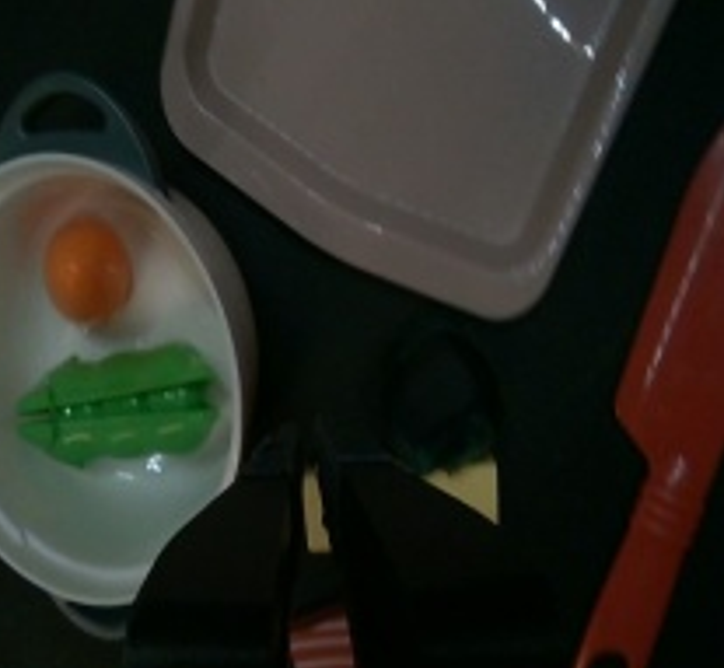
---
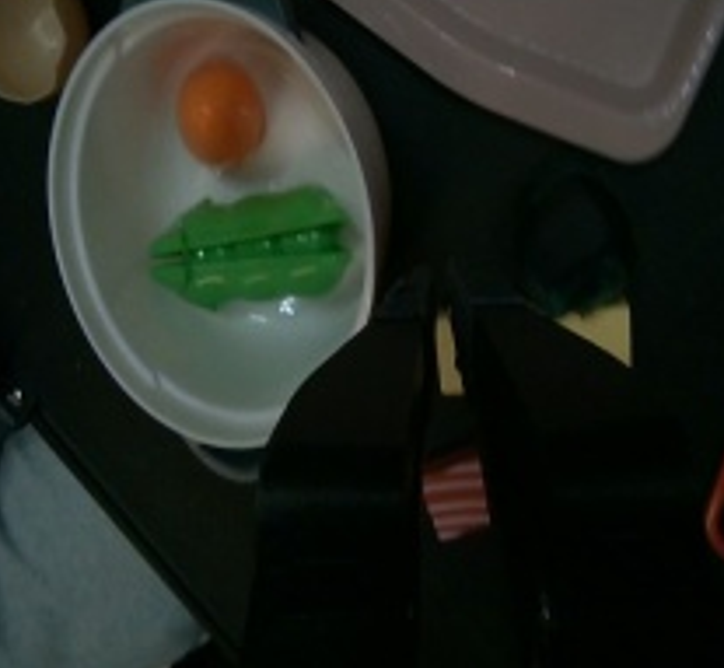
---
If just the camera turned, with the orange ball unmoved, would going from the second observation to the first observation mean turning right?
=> yes
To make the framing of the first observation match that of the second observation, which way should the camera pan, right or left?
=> left
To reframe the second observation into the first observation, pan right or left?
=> right
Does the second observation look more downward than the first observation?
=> yes
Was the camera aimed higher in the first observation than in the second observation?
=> yes
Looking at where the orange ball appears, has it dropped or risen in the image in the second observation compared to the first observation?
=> risen
